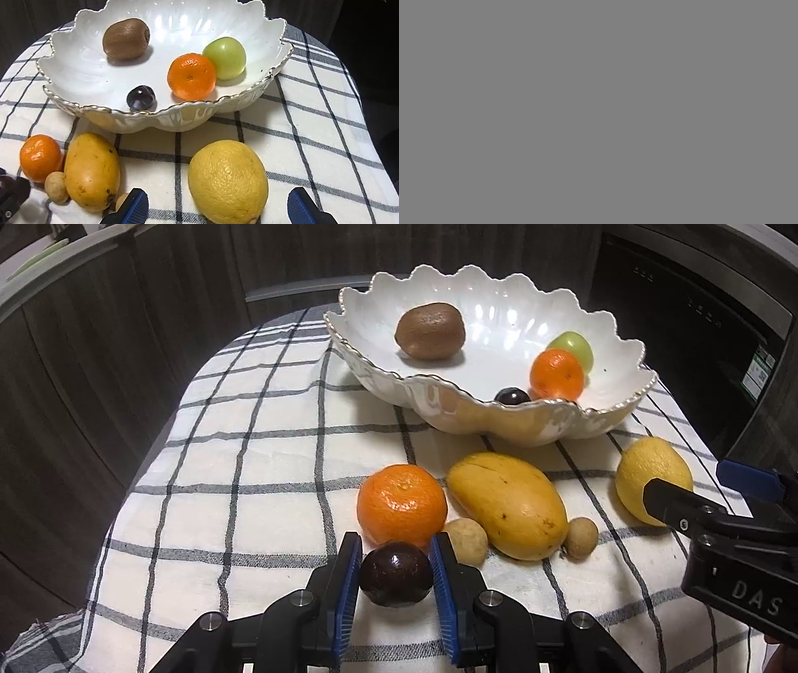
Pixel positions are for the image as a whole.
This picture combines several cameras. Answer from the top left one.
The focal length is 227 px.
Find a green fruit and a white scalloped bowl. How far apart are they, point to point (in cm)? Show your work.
Green fruit: at (225, 57), depth ≈ 22.3 cm
White scalloped bowl: at (75, 68), depth ≈ 22.9 cm
Difference across the image ≈ 18.1 cm
Depth difference = 22.9 − 22.3 = 0.6 cm
Straight-line distance = √(difference across the image² + depth difference²) = √(18.1² + 0.6²) = 18.1 cm
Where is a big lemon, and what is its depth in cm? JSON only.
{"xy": [228, 187], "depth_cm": 13.1}
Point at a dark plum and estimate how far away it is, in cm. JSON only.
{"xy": [141, 98], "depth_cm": 20.2}
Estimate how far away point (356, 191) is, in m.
0.18
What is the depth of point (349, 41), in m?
0.60
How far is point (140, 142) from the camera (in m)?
0.20
